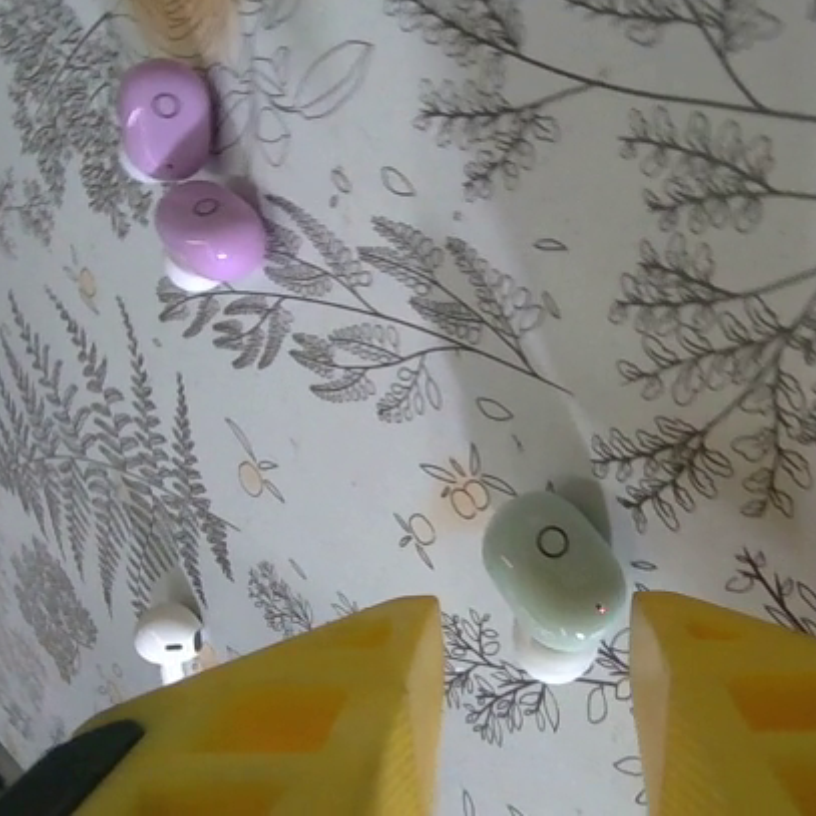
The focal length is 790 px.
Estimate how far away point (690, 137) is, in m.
0.087
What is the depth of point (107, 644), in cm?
24.7
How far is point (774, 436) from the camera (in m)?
0.089
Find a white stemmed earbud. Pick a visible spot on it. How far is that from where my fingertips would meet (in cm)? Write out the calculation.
Where the fingertips would meet: at (537, 632), depth ≈ 9.3 cm
White stemmed earbud: at (171, 630), depth ≈ 19.1 cm
Forward = object depth - fingertip depth = 19.1 - 9.3 = 9.8 cm
Right of the fingertips ≈ -8.9 cm
Down from the fingertips ≈ 3.7 cm
Distance = √(forward² + right² + down²) = √(9.8² + (-8.9)² + 3.7²) = 13.7 cm
